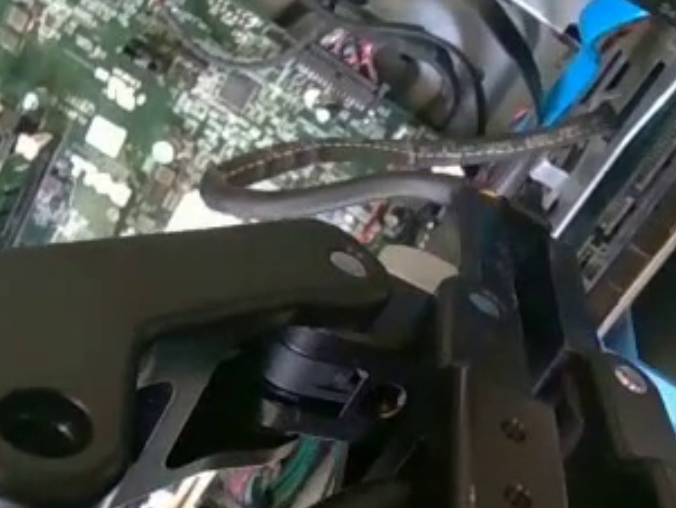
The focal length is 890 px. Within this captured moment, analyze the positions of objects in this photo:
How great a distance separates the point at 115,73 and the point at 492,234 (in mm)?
251

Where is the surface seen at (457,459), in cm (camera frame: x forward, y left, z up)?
(8.4, -1.1, -2.0)

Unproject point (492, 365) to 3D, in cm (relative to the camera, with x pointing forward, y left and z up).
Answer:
(10.7, -1.9, -1.4)

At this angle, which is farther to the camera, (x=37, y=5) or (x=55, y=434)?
(x=37, y=5)

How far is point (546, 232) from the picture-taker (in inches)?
6.01

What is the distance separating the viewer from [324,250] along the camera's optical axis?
4.57 inches

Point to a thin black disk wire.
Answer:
(355,162)

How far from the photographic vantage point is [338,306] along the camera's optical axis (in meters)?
0.11

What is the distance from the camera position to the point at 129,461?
76 millimetres

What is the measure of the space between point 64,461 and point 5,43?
0.33 m

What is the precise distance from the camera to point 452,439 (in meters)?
0.09

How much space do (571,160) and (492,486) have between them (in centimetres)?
17.9

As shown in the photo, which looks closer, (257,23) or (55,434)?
(55,434)

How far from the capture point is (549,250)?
14.8 centimetres

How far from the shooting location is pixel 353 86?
33.5 centimetres

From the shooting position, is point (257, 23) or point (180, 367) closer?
point (180, 367)

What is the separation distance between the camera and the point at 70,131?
0.37m
